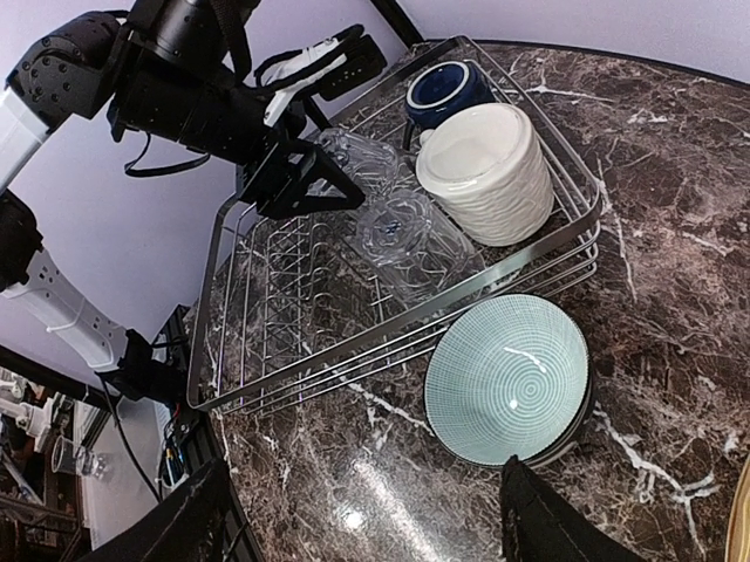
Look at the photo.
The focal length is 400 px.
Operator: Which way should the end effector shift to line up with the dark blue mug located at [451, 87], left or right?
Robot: right
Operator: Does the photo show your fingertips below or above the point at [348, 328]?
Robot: below
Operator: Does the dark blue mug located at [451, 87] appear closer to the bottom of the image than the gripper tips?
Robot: no
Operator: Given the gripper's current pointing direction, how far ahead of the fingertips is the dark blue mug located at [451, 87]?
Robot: 32.7 cm
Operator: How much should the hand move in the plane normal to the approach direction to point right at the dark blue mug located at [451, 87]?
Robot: 8.1 cm to the right, 10.5 cm up
